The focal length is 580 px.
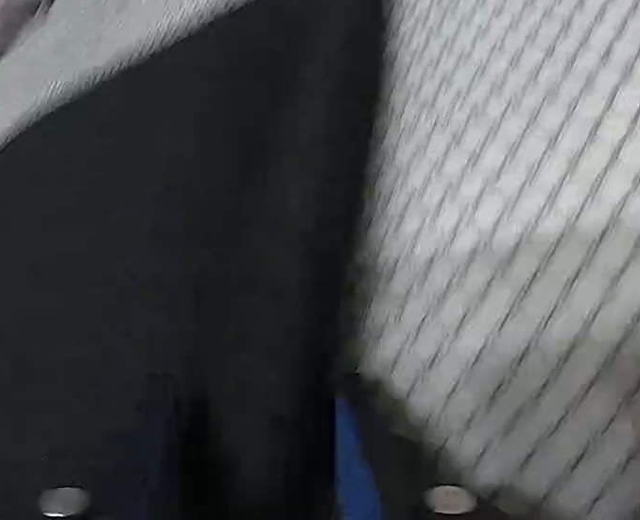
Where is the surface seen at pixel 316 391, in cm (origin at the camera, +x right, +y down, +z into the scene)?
(0.0, 2.9, 12.6)

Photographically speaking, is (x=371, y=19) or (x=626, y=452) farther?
(x=371, y=19)

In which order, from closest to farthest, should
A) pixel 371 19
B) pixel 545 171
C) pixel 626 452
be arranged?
pixel 626 452 < pixel 545 171 < pixel 371 19

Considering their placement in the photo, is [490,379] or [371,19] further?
[371,19]

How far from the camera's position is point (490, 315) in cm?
11.6

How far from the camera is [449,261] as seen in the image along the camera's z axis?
12.7 cm

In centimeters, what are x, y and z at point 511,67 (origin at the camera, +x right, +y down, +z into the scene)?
(4.9, -4.8, 13.5)

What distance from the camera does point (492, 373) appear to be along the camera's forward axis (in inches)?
4.37

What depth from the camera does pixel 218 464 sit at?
120mm

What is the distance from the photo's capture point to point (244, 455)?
120mm

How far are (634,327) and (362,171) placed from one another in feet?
0.280

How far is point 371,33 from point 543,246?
0.094 metres

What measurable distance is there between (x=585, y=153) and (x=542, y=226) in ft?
0.062

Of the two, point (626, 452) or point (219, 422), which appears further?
point (219, 422)

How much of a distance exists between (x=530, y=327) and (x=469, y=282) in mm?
18

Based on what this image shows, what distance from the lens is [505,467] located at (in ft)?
0.333

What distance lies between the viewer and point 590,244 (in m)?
0.107

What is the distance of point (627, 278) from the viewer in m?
0.099

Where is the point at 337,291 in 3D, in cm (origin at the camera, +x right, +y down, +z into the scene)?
(0.4, 0.8, 14.0)

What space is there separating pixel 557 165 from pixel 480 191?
0.019 metres

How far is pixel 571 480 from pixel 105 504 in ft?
0.260

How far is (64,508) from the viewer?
7.4 cm

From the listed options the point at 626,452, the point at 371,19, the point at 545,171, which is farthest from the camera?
the point at 371,19
